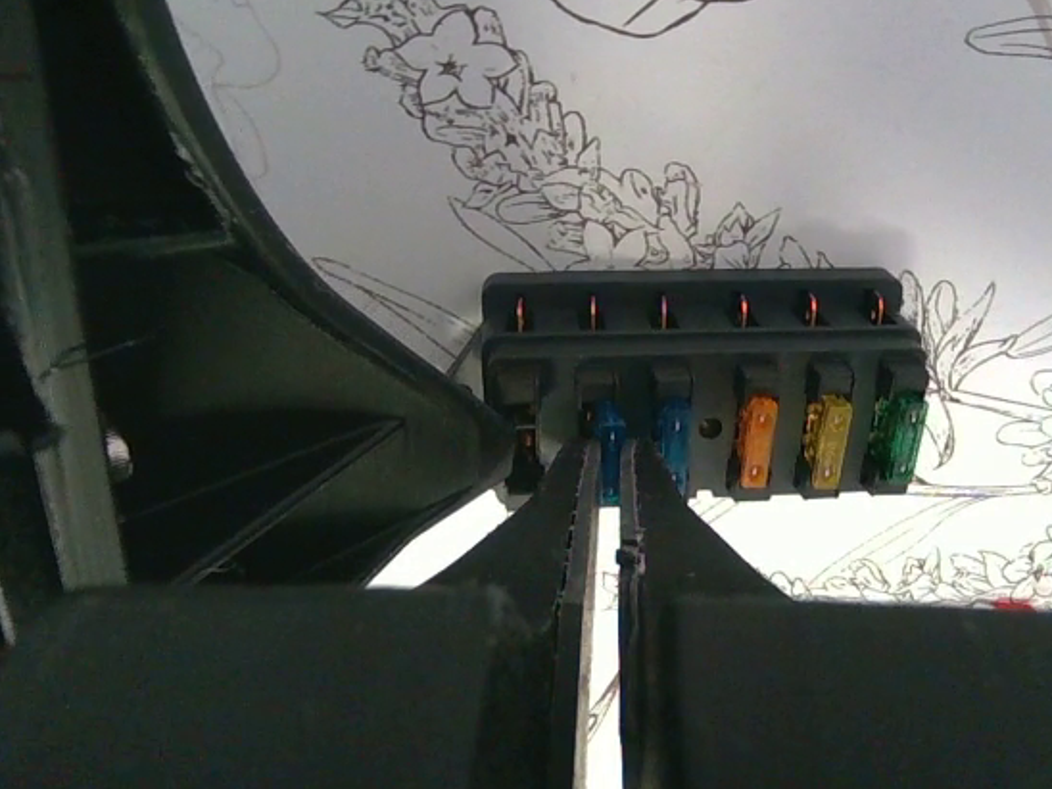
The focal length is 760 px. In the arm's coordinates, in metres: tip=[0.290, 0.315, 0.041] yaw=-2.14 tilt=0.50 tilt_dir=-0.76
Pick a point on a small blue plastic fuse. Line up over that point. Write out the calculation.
Small blue plastic fuse: at (672, 430)
Spot straight below the gripper: (579, 387)
Gap right in the image ~ 0.017 m
Gap up in the image ~ 0.005 m (measured in the arm's xy plane; from this camera angle, the point appears below the landing spot)
Image right, in the arm's axes = (cos(yaw), sin(yaw)) = (cos(-2.14), sin(-2.14)) = (-0.539, -0.842)
Image up, in the arm's axes = (-sin(yaw), cos(yaw)) = (0.842, -0.539)
Move = gap right * image right + gap up * image up = 0.017 * (-0.539, -0.842) + 0.005 * (0.842, -0.539) = (-0.005, -0.017) m
Goal = tip + move = (0.290, 0.315) + (-0.005, -0.017) = (0.285, 0.298) m
Length of the move = sqrt((-0.005)**2 + (-0.017)**2) = 0.018 m
Lined up before moving (within 0.02 m)? 0.018 < 0.02, so yes
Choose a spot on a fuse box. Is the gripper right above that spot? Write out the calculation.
Fuse box: at (770, 382)
Spot straight below the gripper: (579, 387)
Gap right in the image ~ 0.037 m
Gap up in the image ~ 0.013 m
Image right, in the arm's axes = (cos(yaw), sin(yaw)) = (cos(-2.14), sin(-2.14)) = (-0.539, -0.842)
Image up, in the arm's axes = (-sin(yaw), cos(yaw)) = (0.842, -0.539)
Move = gap right * image right + gap up * image up = 0.037 * (-0.539, -0.842) + 0.013 * (0.842, -0.539) = (-0.009, -0.038) m
Goal = tip + move = (0.290, 0.315) + (-0.009, -0.038) = (0.281, 0.277) m
Length of the move = sqrt((-0.009)**2 + (-0.038)**2) = 0.039 m
Lined up (within 0.02 m)? 0.039 >= 0.02, so no
